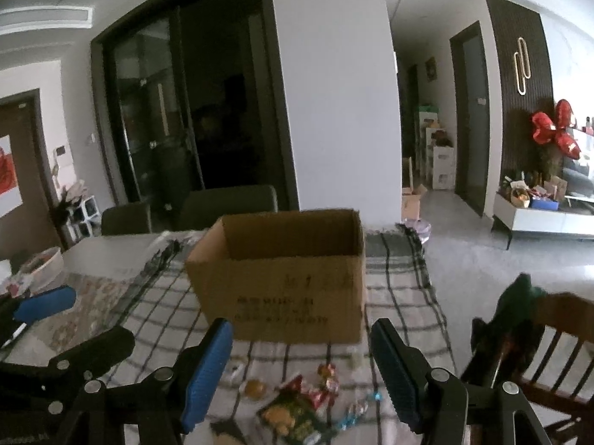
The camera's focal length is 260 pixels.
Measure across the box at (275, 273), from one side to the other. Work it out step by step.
True size ≈ 20.8 cm
Edges: (275, 213), (275, 341)
Apparent size = 341 - 213 = 128 px
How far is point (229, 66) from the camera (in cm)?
135.8
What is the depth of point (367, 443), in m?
0.23
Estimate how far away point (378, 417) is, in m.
0.25
